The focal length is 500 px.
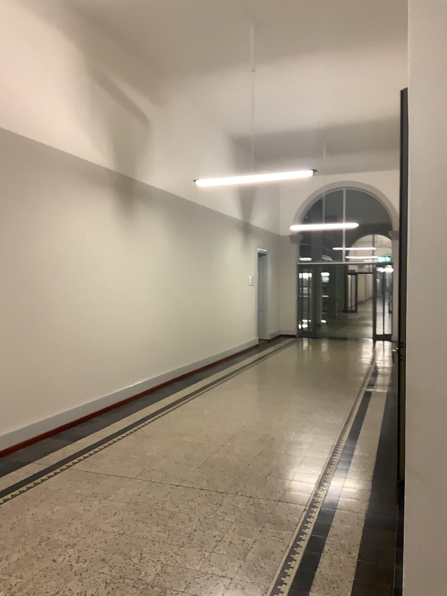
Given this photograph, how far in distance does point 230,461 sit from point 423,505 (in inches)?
125

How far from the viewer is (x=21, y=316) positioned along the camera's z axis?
477cm

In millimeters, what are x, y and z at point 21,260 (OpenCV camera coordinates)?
(-1934, -295, 4766)

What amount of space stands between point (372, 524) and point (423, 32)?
9.48ft

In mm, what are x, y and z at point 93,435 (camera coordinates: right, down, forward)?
(-1298, 1443, 4984)

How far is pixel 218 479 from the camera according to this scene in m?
3.90

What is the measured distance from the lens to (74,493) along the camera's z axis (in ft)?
11.9

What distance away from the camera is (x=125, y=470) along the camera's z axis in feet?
13.4

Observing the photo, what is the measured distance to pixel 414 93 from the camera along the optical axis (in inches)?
51.6

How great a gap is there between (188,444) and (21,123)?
3554mm

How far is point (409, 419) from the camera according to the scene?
1.32 metres

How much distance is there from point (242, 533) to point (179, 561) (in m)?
0.47

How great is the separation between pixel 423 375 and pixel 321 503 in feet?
8.36

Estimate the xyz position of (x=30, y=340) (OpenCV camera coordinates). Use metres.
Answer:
(-1.88, 0.47, 4.86)

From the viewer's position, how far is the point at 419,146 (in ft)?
4.17

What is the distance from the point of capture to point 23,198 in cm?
486

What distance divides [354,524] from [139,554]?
136 centimetres

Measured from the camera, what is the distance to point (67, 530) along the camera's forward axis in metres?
3.11
